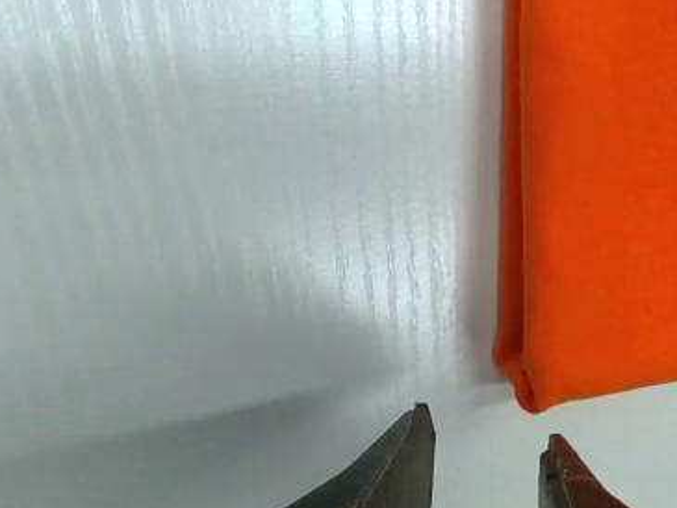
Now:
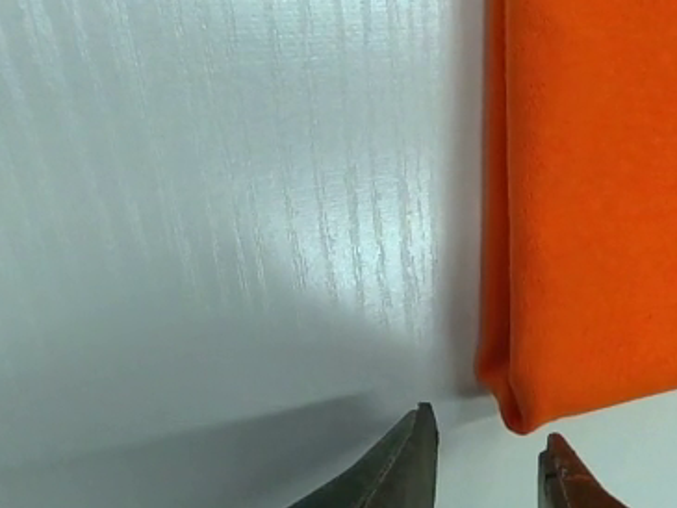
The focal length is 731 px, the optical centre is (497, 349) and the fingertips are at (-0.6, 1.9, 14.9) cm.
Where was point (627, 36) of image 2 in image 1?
[625, 62]
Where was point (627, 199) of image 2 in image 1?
[629, 206]
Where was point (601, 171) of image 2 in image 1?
[605, 181]
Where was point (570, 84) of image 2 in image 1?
[575, 103]
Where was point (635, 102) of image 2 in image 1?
[634, 121]
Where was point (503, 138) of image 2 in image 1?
[515, 153]
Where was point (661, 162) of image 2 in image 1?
[658, 174]
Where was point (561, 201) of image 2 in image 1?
[566, 208]
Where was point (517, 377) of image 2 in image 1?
[530, 363]
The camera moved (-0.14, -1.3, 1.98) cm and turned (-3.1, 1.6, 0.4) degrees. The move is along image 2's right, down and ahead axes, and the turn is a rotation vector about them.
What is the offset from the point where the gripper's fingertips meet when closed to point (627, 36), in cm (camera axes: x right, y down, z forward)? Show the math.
Same point in image 1: (625, 62)
Lens distortion: small
With the camera's turn undone = (625, 62) rotated by (3.1, -1.6, -0.4) degrees = (605, 16)
Disparity in x = 605 - 627 = -22 px
Pixels from centre = 605 - 497 = 108 px
Depth = (focal length · move right - pixels from centre · move ahead) / disparity = (731 · (-0.14) - 108 · 1.98) / (-22) = (-102.34 - 213.84) / (-22) = -316.18 / (-22) = 14.4 cm
Right of the camera = (x - centre x) · depth / focal length = (627 - 497) · 14.4 / 731 = 2.6 cm
Down from the camera = (y - centre y) · depth / focal length = (36 - 349) · 14.4 / 731 = -6.2 cm
Offset = (right, down, depth) - fingertips = (2.6, -6.2, 14.4) - (-0.6, 1.9, 14.9) = (3.2, -8.1, -0.5) cm
Between the fingers? no
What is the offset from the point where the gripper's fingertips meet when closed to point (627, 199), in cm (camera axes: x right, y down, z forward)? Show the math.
Same point in image 1: (629, 206)
Lens distortion: small
With the camera's turn undone = (629, 206) rotated by (3.1, -1.6, -0.4) degrees = (608, 164)
Disparity in y = 164 - 199 = -35 px
Pixels from centre = 164 - 349 = -185 px
Depth = (focal length · move down - pixels from centre · move ahead) / disparity = (731 · (-1.3) - (-185) · 1.98) / (-35) = (-950.3 - (-366.3)) / (-35) = -584 / (-35) = 16.7 cm
Right of the camera = (x - centre x) · depth / focal length = (627 - 497) · 16.7 / 731 = 3.0 cm
Down from the camera = (y - centre y) · depth / focal length = (199 - 349) · 16.7 / 731 = -3.4 cm
Offset = (right, down, depth) - fingertips = (3.0, -3.4, 16.7) - (-0.6, 1.9, 14.9) = (3.6, -5.3, 1.8) cm
Between the fingers? no
